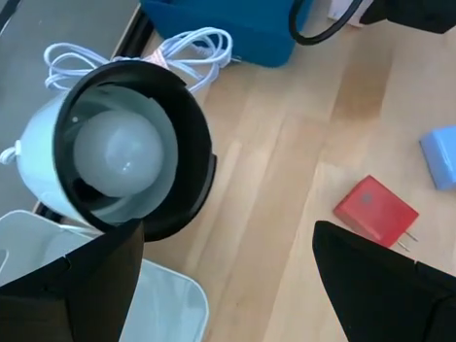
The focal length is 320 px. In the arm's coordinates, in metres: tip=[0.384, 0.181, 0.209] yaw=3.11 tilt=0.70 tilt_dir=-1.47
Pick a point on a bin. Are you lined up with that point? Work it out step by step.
Bin: pixel (12, 257)
Where the gripper would land if lowered straight down: (234, 269)
Offset right in the image ≈ -0.205 m
Offset up in the image ≈ 0.010 m
Image right, in the arm's axes = (cos(yaw), sin(yaw)) = (cos(3.11), sin(3.11)) = (-1.000, 0.032)
Image up, in the arm's axes = (-sin(yaw), cos(yaw)) = (-0.032, -1.000)
Move = offset right × image right + offset up × image up = -0.205 × (-1.000, 0.032) + 0.010 × (-0.032, -1.000) = (0.205, -0.017) m
Goal = tip + move = (0.384, 0.181) + (0.205, -0.017) = (0.589, 0.164) m
Length of the move = √(0.205² + (-0.017)²) = 0.206 m
Lined up (within 0.02 m)? 0.206 ≥ 0.02, so no
